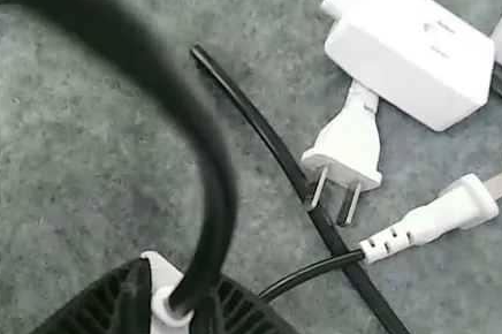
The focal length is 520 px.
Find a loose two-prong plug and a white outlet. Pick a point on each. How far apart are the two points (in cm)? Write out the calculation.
Loose two-prong plug: pixel (344, 158), depth ~ 15.9 cm
White outlet: pixel (408, 47), depth ~ 15.2 cm
Gap in the image plane ~ 3.6 cm
Depth gap = 15.9 - 15.2 = 0.7 cm
Total distance = sqrt(gap in the image plane**2 + depth gap**2) = sqrt(3.6**2 + 0.7**2) = 3.7 cm
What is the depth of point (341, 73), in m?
0.181
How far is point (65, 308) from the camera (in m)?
0.106
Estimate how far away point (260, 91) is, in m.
0.178
